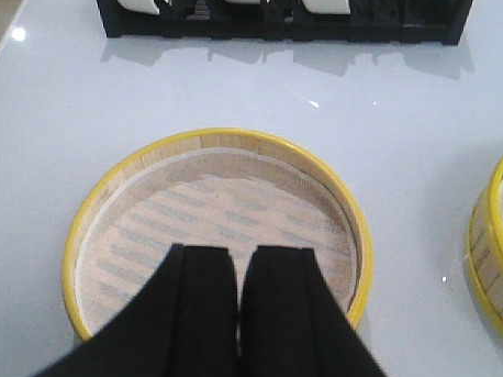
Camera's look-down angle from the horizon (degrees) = 55 degrees
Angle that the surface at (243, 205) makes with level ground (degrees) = 2 degrees
